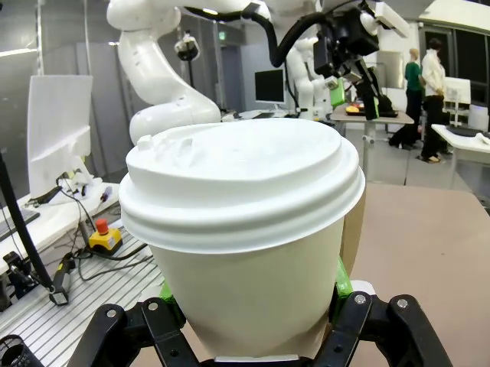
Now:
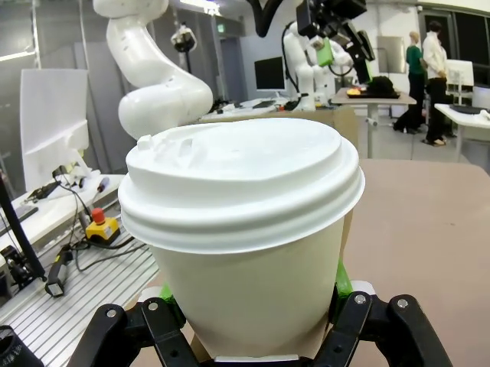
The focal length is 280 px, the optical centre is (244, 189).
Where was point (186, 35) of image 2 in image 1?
[189, 44]
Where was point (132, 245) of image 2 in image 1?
[135, 256]
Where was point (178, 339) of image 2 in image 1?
on the gripper
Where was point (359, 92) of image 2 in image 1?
[358, 109]
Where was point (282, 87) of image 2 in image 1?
[282, 100]
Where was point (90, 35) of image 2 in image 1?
[93, 36]
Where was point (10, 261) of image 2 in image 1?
[14, 267]
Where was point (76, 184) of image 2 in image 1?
[79, 191]
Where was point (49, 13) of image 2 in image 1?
[53, 11]
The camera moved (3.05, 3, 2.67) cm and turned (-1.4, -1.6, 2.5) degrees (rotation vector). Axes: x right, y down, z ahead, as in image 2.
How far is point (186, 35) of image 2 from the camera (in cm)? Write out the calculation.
Match in image 1: (189, 44)
Lens distortion: too large to triangulate
Estimated depth ≈ 189.7 cm
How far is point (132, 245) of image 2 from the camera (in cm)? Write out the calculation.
Match in image 1: (135, 256)
Lens distortion: too large to triangulate
Estimated depth ≈ 73.1 cm
